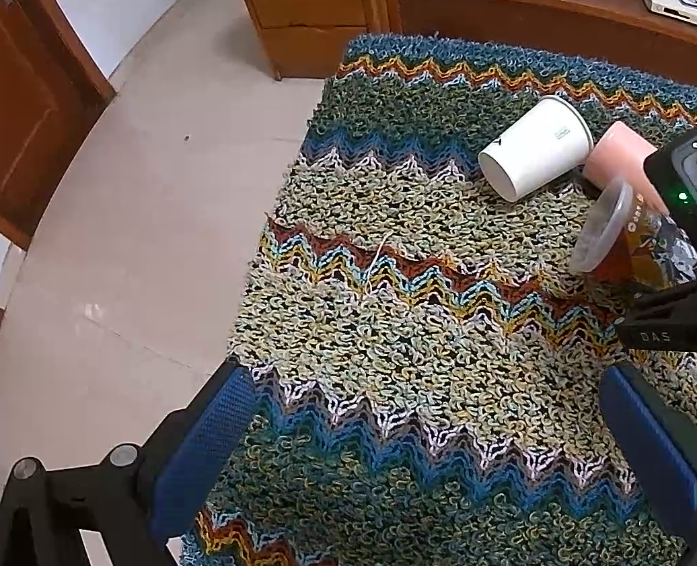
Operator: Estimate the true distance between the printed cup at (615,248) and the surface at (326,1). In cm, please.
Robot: 119.2 centimetres
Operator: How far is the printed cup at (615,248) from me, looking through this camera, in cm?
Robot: 24.4 centimetres
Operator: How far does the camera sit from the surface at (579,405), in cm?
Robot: 27.1 centimetres
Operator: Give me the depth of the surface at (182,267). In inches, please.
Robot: 48.1 inches
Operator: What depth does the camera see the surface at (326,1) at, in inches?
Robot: 41.5 inches
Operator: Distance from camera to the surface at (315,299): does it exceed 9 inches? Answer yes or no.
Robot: yes
